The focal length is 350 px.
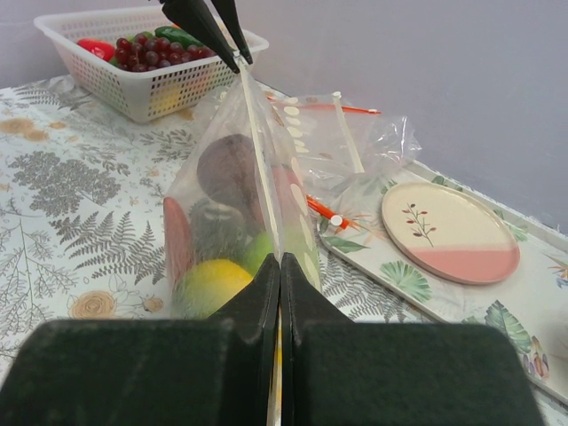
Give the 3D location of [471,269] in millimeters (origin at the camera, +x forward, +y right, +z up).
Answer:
(471, 255, -71)

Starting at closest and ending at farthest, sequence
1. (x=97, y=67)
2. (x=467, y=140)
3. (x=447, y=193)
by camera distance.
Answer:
(x=97, y=67) < (x=447, y=193) < (x=467, y=140)

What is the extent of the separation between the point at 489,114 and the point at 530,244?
231mm

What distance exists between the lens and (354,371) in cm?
3.1

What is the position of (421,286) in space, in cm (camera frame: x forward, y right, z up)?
(44.6, 17.6, -8.9)

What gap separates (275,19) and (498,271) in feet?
2.109

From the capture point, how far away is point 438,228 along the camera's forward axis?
20.56 inches

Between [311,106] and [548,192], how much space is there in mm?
457

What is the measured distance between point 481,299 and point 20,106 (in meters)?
0.755

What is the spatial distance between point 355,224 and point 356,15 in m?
0.411

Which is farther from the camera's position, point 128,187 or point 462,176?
point 462,176

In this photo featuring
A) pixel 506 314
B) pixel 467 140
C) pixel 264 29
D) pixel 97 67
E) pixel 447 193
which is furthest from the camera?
pixel 264 29

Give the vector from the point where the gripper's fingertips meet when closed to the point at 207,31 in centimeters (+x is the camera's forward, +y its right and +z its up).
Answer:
(14.7, -6.5, 17.8)

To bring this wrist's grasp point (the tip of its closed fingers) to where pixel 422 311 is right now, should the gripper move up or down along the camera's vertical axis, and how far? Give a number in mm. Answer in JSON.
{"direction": "down", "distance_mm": 97}

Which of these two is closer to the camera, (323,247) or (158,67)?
(323,247)

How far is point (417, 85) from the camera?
646 millimetres

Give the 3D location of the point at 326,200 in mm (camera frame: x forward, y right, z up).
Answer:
(517, 62, 25)

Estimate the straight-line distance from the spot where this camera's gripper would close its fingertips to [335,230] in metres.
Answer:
0.350

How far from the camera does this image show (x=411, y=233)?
503 mm

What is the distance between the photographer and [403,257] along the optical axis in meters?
0.477

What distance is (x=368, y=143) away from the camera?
59.0 cm

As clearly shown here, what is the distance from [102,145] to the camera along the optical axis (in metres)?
0.531

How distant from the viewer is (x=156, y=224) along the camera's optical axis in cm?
44.3

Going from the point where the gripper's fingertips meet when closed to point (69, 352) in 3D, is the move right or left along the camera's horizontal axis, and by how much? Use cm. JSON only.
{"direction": "left", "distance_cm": 1.9}

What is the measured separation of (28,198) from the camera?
1.412ft

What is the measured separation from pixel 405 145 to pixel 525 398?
59.7 centimetres

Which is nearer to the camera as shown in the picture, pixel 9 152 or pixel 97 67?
pixel 9 152
